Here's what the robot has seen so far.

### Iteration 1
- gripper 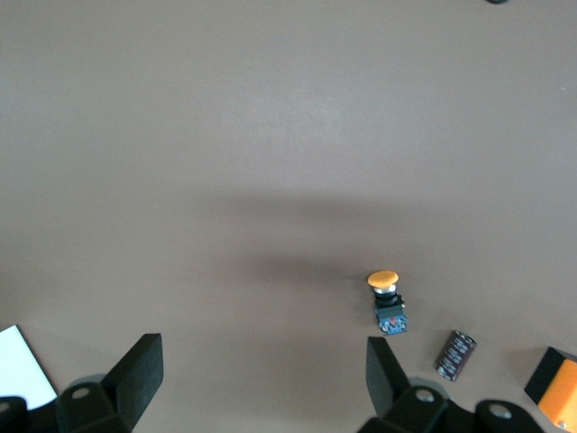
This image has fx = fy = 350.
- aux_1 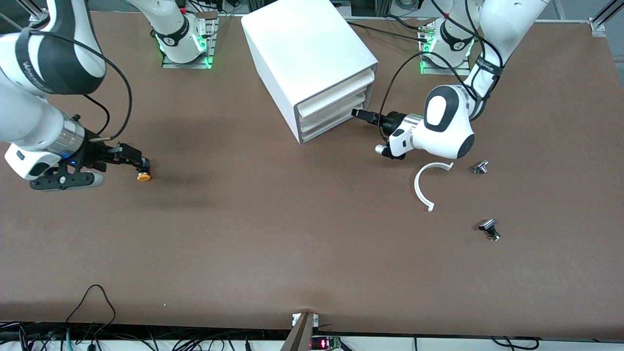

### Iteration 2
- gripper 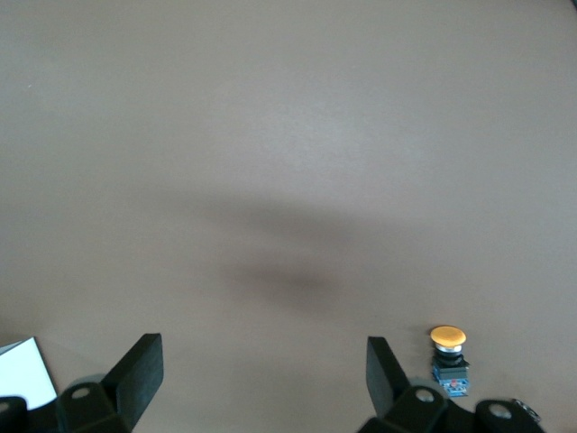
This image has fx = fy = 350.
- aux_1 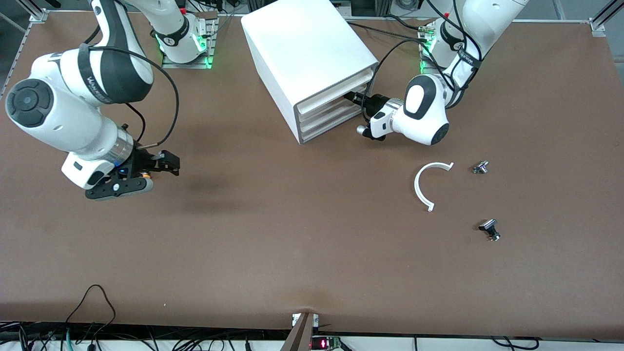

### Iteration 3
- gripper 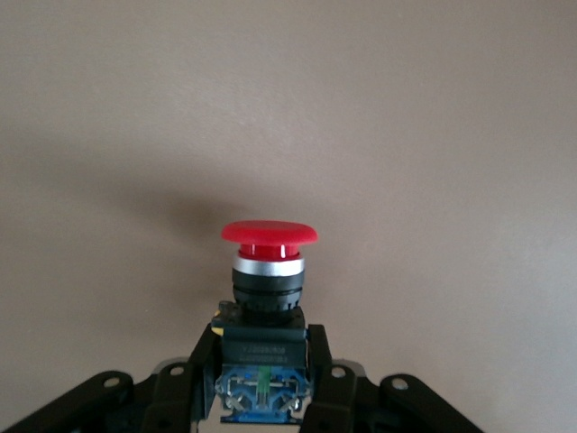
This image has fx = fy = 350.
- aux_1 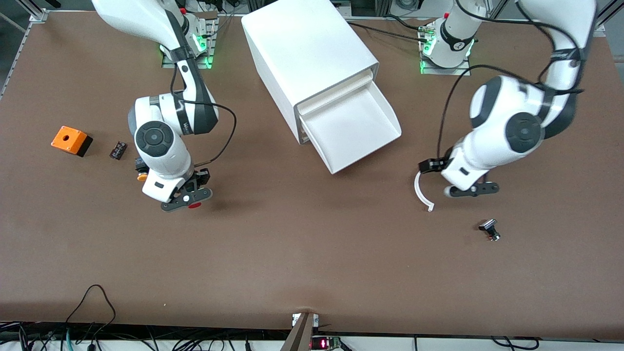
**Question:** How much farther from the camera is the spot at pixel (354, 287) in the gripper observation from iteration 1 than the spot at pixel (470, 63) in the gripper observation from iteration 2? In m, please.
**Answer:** 0.086 metres.

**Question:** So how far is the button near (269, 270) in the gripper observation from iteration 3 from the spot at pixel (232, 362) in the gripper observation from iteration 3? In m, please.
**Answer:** 0.038 metres.

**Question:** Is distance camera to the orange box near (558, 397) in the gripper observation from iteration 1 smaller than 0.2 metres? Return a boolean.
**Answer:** False

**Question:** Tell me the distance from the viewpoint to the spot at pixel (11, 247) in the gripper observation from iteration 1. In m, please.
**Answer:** 0.508 metres.

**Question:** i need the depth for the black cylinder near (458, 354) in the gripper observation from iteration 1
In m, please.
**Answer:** 0.462 metres.

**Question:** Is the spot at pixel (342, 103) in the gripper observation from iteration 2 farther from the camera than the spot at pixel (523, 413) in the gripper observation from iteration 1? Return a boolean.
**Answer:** True

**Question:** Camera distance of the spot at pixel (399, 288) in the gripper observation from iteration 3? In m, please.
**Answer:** 0.305 metres.

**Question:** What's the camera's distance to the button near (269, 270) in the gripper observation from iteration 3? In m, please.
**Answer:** 0.136 metres.

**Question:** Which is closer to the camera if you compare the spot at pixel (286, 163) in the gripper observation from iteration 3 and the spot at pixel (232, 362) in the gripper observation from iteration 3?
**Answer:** The spot at pixel (232, 362) in the gripper observation from iteration 3.

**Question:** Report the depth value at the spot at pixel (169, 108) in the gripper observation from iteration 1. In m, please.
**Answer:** 0.456 metres.

